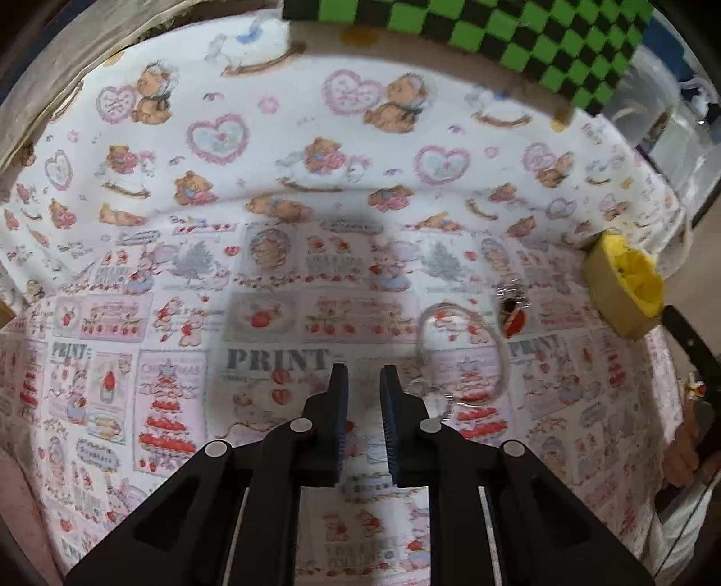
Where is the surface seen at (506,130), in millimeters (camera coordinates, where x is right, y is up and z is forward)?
(89, 103, 126)

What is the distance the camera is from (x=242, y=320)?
5.69 inches

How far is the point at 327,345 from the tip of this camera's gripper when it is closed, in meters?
0.03

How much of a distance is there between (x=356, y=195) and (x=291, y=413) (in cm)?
13.9

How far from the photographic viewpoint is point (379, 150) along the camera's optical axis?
5.52 inches

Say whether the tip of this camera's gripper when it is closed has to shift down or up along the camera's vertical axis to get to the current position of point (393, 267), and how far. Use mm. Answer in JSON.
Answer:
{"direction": "up", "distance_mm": 57}

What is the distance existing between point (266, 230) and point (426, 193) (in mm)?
112

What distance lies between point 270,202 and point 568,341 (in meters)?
0.25

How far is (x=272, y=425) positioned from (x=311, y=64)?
6.74 inches

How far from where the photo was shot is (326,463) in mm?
64

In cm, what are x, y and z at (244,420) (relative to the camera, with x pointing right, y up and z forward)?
(-5.5, -5.8, 11.8)

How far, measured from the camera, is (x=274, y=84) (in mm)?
97

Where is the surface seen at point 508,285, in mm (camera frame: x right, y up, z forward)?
(117, 12, 194)

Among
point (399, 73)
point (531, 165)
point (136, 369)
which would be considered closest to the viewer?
point (399, 73)

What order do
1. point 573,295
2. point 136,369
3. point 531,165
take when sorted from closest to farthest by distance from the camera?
point 136,369, point 531,165, point 573,295

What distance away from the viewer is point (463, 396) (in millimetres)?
146

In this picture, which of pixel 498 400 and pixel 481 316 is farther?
pixel 481 316

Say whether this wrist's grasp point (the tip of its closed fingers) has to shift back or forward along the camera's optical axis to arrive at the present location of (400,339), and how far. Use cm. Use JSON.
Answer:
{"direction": "forward", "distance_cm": 2.5}

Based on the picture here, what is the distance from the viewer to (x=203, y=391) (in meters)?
0.12

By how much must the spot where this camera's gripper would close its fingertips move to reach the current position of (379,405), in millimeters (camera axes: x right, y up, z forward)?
(11, -19, 4)

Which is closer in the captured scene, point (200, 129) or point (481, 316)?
point (200, 129)

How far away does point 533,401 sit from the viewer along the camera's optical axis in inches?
5.86

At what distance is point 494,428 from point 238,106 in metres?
0.22

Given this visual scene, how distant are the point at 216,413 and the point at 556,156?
10.41 inches

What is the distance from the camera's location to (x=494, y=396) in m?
0.15

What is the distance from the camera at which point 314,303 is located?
157 millimetres

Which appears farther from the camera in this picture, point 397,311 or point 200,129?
point 397,311
